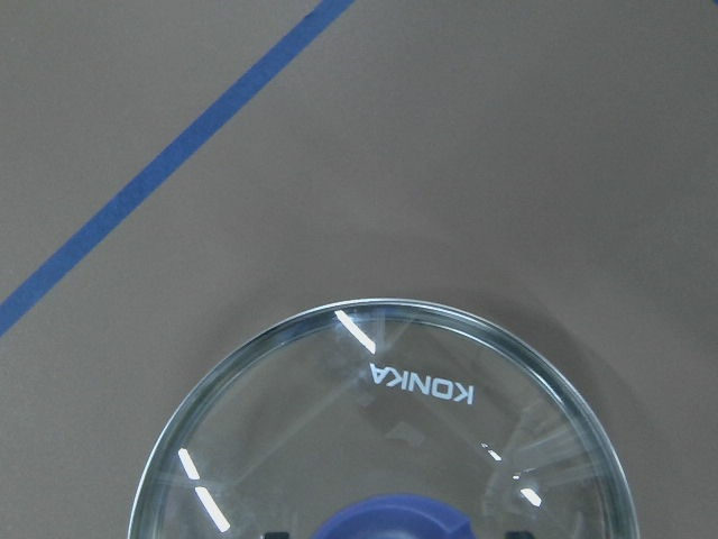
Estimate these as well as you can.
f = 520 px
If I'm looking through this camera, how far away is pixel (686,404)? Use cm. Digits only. 22.1
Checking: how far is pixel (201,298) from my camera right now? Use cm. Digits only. 22.2
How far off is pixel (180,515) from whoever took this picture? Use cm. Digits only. 20.7
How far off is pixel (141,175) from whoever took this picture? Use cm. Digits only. 22.5
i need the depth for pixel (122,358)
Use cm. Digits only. 21.9
